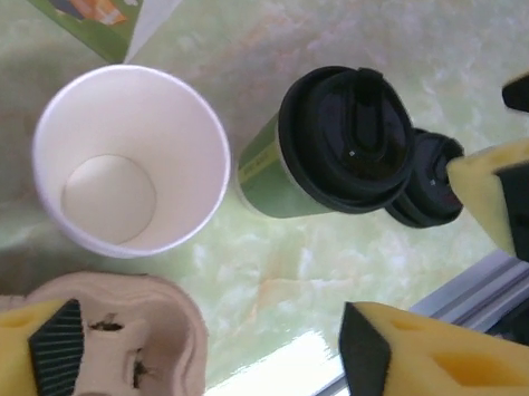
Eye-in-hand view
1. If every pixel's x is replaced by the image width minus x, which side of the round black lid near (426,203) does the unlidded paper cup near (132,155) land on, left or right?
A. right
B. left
A. right
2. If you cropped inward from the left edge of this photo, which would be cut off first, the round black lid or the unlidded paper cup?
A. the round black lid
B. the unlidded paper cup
B. the unlidded paper cup
